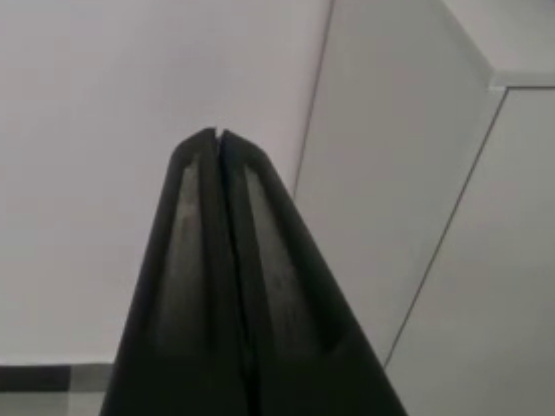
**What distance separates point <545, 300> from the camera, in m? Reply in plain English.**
The depth of point <545, 300> is 0.432 meters.

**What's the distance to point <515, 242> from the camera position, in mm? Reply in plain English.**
Seen from the camera, point <515, 242> lies at a depth of 382 millimeters.

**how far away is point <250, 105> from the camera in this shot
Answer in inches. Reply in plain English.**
From where the picture was taken, point <250, 105> is about 22.8 inches away.

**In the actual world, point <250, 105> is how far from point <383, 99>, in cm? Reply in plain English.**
The segment joining point <250, 105> and point <383, 99> has a length of 17.6 centimeters.

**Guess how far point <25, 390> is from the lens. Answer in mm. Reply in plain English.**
Point <25, 390> is at a depth of 806 millimeters.

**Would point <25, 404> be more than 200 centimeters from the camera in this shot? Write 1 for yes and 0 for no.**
0

